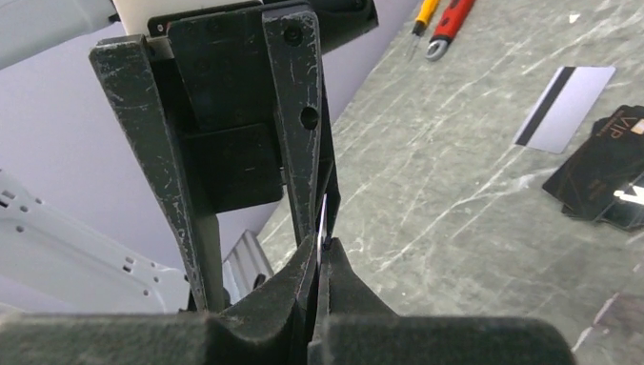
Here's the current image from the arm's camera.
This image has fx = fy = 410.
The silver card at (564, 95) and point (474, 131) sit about 0.09 m from each other.
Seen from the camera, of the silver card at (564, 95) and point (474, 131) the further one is point (474, 131).
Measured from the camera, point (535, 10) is 0.45 m away.
